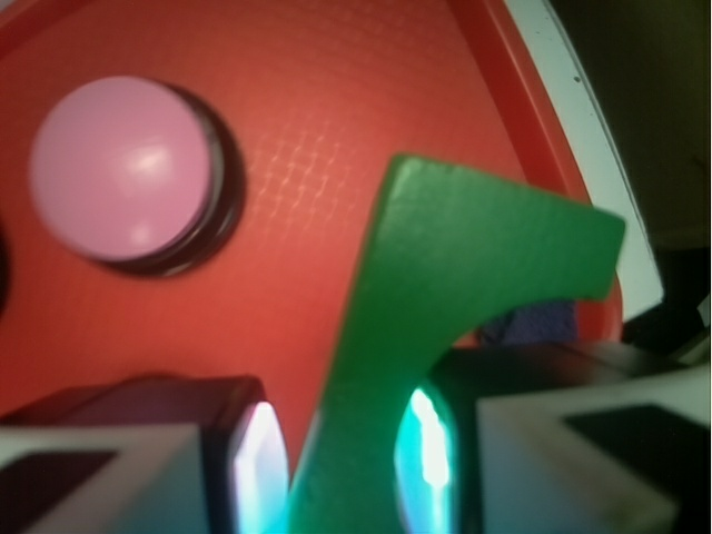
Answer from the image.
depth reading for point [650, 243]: 188 mm
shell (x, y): not visible
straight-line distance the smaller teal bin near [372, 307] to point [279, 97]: can't see any smaller teal bin
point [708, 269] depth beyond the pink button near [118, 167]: 62 mm
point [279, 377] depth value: 174 mm
